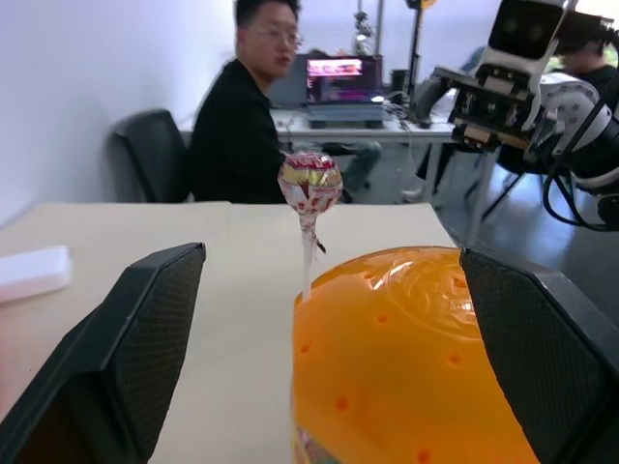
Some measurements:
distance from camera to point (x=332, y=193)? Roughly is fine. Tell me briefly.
About 150 mm from the camera.
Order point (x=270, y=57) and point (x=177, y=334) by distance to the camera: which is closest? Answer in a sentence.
That's point (x=177, y=334).
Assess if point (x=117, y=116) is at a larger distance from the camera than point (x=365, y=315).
Yep.
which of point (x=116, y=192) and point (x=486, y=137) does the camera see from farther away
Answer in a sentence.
The more distant is point (x=116, y=192).
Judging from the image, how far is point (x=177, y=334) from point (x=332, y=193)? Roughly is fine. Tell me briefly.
About 88 mm.
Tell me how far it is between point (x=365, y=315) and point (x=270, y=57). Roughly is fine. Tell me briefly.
~947 mm
